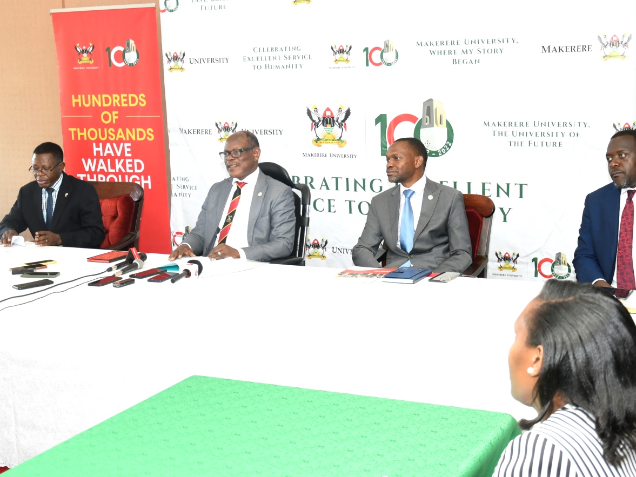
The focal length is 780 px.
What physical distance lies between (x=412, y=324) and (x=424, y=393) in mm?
309

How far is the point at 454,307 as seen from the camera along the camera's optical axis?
2643 millimetres

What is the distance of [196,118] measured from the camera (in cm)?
550

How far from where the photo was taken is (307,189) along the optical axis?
414 centimetres

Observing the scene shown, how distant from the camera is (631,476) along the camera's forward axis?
44.8 inches

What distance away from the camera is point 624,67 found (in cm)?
434

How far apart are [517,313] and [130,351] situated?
1225 millimetres

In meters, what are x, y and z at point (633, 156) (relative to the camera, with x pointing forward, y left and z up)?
(3.55, -1.42, 0.37)

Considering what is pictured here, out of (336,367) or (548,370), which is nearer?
(548,370)

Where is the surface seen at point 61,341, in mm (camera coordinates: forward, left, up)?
(2437, 803, -322)

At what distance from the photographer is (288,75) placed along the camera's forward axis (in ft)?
17.0

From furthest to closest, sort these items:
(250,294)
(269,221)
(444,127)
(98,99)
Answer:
(98,99)
(444,127)
(269,221)
(250,294)

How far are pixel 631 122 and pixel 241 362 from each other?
2.98 m

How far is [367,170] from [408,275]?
80.6 inches

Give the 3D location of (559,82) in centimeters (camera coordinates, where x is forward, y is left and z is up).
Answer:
(450, -138, 89)

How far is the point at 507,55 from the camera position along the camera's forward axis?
4.61 metres

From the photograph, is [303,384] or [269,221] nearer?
[303,384]

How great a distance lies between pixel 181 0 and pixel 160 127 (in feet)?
3.04

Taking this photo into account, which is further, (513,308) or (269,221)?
(269,221)

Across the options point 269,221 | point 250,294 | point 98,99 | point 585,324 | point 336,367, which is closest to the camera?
point 585,324

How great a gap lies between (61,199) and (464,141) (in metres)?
2.44

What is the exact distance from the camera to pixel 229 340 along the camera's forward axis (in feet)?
7.98

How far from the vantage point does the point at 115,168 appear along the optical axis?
5995 mm
